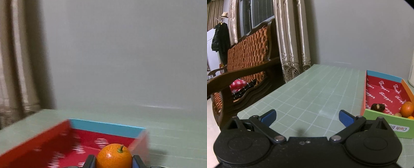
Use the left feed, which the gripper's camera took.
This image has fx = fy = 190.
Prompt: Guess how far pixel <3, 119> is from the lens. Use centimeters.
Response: Estimated at 68.9 cm.

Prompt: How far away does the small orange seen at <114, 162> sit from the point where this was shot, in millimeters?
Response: Around 109 mm.

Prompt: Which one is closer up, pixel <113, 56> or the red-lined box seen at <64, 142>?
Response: The red-lined box seen at <64, 142> is the nearer one.

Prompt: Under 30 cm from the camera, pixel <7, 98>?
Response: No

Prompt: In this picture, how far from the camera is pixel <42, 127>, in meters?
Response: It's 0.503 m away.

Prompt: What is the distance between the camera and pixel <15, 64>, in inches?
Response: Depth: 26.5 in.

